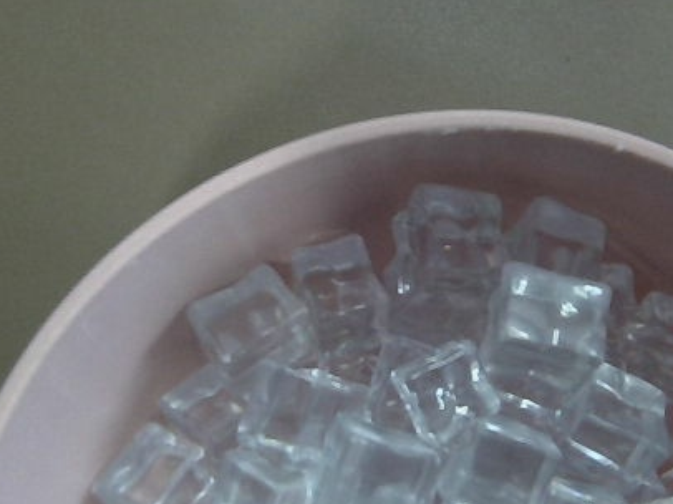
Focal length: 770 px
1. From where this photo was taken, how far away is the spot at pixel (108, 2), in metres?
About 0.243 metres from the camera.
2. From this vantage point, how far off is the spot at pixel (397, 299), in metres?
0.195 metres from the camera.
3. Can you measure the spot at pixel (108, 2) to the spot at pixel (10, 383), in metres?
Around 0.142 metres, point to point.
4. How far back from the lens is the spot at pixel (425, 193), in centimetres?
I'd say 18.0 centimetres.
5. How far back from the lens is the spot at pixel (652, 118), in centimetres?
Depth: 23.9 centimetres.
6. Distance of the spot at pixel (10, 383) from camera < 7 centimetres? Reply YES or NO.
NO
